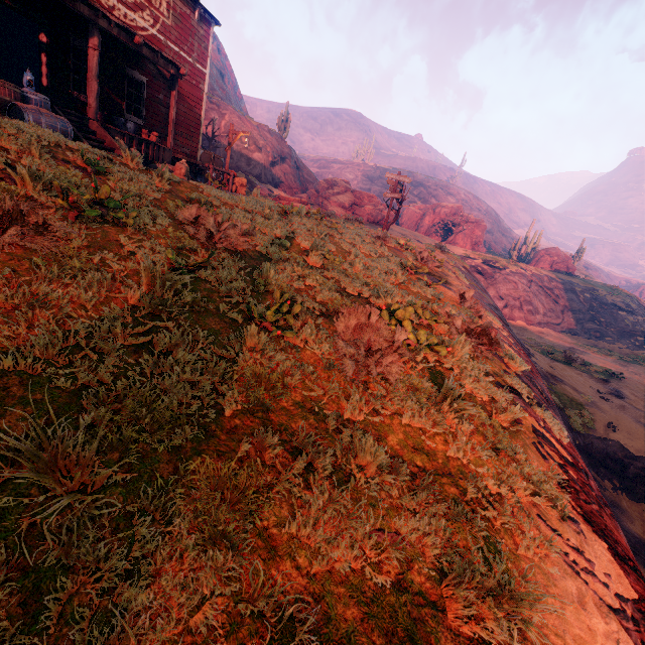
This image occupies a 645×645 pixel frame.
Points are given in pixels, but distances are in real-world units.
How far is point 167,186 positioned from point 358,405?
632 cm

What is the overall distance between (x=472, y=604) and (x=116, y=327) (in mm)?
3640

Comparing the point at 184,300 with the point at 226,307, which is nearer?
the point at 184,300

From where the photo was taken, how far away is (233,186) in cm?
1903

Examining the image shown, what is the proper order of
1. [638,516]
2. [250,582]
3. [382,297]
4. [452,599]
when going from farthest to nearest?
[638,516] > [382,297] > [452,599] > [250,582]

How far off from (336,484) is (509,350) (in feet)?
22.1

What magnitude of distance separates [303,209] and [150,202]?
5.13 meters

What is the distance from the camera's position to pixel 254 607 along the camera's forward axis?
175 centimetres

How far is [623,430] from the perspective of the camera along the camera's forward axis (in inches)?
544

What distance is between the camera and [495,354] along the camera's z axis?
22.6ft

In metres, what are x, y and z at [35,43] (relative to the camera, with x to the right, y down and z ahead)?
(-13.79, -13.40, 15.51)

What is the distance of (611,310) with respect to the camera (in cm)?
3350

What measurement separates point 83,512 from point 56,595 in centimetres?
38

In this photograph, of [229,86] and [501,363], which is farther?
[229,86]

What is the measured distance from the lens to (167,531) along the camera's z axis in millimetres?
1840

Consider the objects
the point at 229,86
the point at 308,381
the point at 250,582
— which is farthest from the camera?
the point at 229,86

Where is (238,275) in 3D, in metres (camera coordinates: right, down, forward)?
(-1.31, -0.73, 5.02)

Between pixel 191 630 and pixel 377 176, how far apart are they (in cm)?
7052

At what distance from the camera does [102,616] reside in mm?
1466

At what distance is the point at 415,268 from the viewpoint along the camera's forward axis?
38.5 feet

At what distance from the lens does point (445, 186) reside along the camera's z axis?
210ft

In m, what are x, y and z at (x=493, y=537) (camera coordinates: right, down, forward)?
(1.54, 1.94, 2.91)

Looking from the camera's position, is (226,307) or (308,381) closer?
(308,381)
